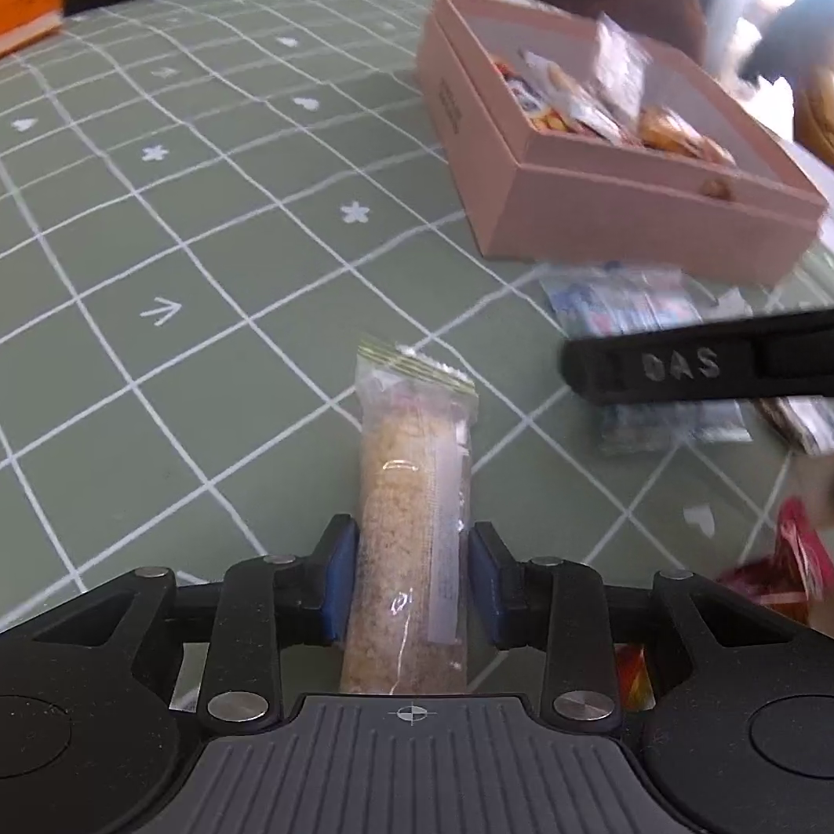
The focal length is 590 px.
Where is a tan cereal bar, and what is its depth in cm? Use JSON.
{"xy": [413, 504], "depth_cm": 14.6}
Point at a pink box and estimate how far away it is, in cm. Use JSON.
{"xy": [613, 191], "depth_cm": 23.4}
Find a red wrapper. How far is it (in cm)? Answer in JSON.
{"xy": [793, 567], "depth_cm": 17.1}
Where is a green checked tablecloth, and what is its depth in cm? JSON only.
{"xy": [95, 253], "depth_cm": 21.8}
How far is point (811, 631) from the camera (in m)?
0.066
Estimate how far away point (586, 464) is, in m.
0.203
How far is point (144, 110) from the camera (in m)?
0.287
